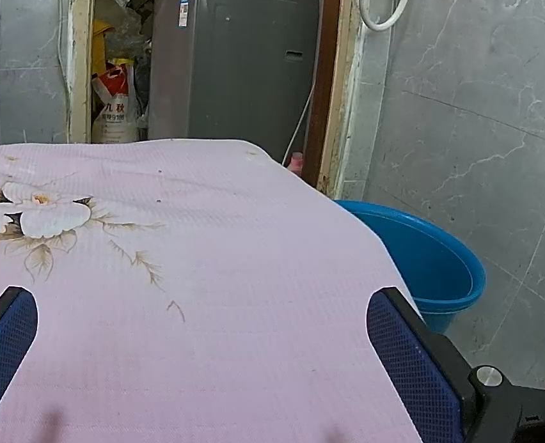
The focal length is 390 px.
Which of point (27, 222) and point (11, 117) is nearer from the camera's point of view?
point (27, 222)

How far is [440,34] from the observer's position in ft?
2.824

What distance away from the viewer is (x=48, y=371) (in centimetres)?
13.9

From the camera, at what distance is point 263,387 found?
0.162 m

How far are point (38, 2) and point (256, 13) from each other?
0.772 metres

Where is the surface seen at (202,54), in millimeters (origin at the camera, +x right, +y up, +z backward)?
(-215, 538, -1172)

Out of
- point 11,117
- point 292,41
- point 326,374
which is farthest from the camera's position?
point 292,41

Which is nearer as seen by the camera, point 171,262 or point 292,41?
point 171,262

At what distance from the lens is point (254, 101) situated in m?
1.343

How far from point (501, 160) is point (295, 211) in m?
0.684

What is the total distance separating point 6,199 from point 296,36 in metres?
1.273

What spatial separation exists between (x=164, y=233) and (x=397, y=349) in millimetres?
179

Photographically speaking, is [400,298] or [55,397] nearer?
[400,298]

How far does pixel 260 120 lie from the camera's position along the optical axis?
1388 mm

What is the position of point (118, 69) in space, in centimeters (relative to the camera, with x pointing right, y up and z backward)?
(-67.4, 67.6, -155.2)

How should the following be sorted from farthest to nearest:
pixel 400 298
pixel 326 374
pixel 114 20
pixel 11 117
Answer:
pixel 114 20
pixel 11 117
pixel 326 374
pixel 400 298

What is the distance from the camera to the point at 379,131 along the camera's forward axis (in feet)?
3.712

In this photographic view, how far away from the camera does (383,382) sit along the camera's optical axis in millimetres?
175

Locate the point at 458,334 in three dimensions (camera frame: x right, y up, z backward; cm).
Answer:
(48.8, -29.5, -90.7)

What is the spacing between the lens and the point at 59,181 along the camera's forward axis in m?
0.320

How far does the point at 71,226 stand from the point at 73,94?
652mm

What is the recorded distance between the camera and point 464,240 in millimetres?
889

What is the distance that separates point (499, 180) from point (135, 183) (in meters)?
0.786
